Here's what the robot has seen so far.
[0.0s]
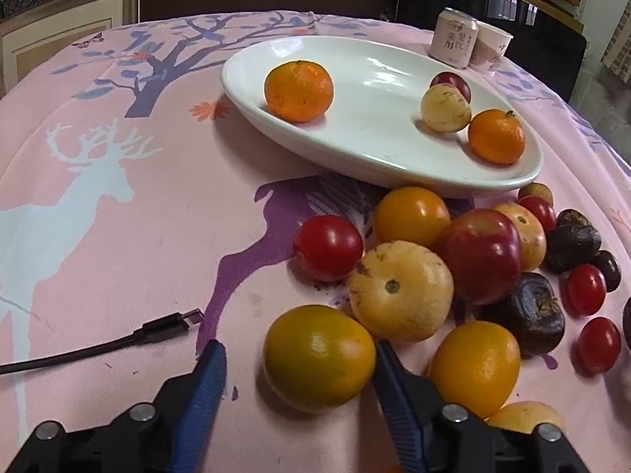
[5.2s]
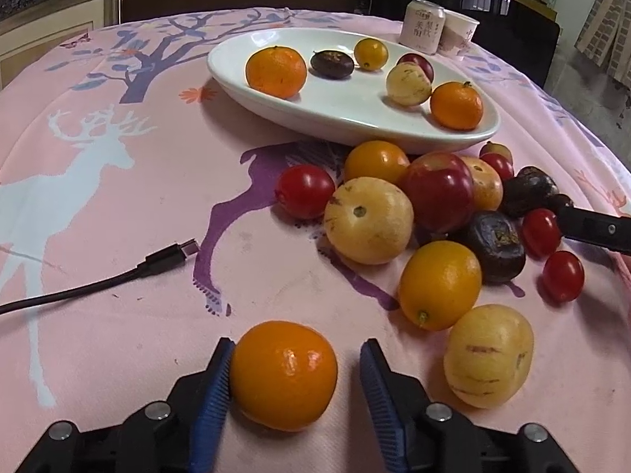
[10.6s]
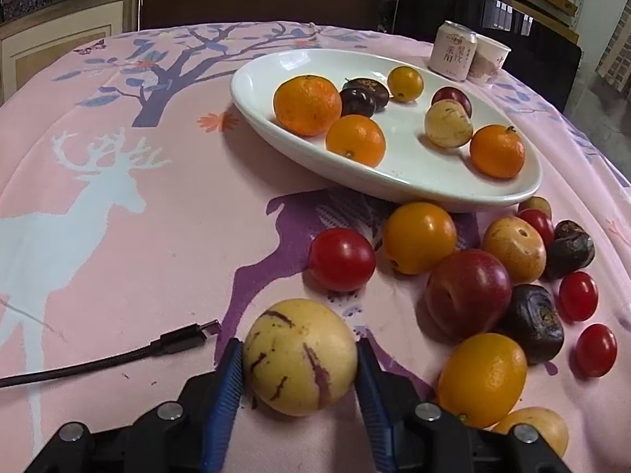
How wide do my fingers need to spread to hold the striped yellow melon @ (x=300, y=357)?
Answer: 0.037 metres
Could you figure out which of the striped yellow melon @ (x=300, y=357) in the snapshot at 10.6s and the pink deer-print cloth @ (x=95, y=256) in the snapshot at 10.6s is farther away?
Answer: the pink deer-print cloth
